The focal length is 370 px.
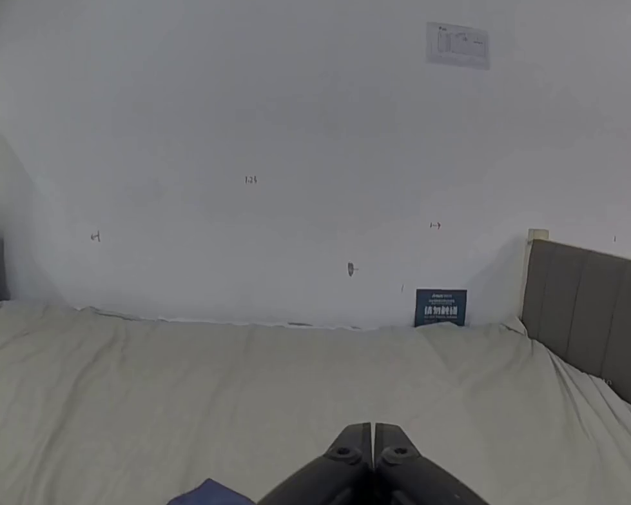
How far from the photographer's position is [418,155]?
1129 millimetres

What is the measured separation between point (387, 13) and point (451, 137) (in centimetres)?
49.6

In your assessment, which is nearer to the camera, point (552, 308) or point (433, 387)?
point (433, 387)

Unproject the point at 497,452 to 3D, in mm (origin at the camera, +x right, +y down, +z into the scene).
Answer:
(272, 312, 461)

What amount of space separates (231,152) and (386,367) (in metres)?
0.839

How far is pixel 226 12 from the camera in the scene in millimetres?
1133

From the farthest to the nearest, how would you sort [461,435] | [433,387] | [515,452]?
[433,387], [461,435], [515,452]

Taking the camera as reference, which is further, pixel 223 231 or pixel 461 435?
pixel 223 231

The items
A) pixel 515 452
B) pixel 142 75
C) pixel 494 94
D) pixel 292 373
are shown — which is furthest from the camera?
pixel 142 75

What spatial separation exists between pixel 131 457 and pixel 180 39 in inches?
51.14

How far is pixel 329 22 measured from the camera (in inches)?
43.42

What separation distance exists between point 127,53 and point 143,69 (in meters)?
0.117

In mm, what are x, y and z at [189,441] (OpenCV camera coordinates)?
(-217, 302, 533)

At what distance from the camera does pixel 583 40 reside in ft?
3.254

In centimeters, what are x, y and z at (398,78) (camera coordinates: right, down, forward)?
(25.6, -57.9, 110.5)

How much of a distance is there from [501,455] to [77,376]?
86.2 cm

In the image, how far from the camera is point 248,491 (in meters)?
0.427

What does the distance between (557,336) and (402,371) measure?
43.2cm

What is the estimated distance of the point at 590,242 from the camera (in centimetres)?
108.7

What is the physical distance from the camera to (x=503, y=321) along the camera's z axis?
1112 millimetres

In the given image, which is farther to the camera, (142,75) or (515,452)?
(142,75)

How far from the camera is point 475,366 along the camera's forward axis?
0.771 meters

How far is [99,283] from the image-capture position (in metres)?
1.304
